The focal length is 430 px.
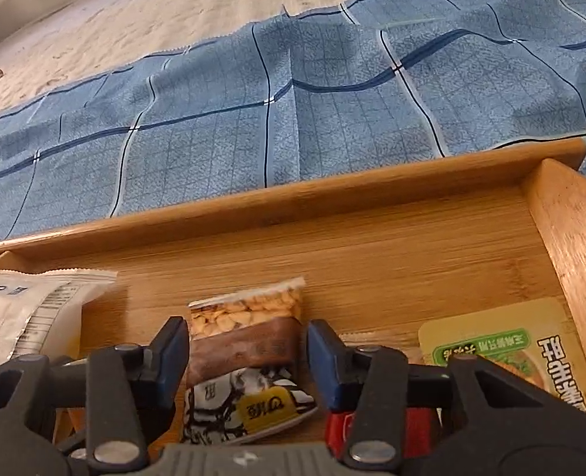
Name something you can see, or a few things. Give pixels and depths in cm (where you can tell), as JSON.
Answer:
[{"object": "peanut packet", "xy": [247, 323], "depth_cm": 17.8}, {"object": "black-and-white packet", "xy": [247, 405], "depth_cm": 14.8}, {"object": "red packet", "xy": [338, 426]}]

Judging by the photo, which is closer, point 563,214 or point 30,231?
point 563,214

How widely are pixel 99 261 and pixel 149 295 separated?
0.048 m

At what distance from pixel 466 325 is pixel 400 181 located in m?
0.077

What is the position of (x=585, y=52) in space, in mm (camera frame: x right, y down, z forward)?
(235, -140, 266)

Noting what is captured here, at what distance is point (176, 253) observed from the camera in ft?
0.746

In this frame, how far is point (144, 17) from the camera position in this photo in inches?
26.09

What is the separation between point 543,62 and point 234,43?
0.801 feet

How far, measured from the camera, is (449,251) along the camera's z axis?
0.189m

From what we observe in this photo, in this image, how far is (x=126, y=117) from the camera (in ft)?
1.127

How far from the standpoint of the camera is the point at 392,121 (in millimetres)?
264

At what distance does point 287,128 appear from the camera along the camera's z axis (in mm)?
281

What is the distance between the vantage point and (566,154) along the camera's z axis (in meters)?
0.188

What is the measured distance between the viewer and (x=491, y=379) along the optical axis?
8.3 centimetres

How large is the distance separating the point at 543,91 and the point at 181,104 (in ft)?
0.896

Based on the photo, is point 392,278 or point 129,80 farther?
point 129,80

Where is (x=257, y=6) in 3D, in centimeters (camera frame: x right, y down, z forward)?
(-4.1, -30.2, 51.9)

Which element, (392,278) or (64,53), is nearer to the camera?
(392,278)
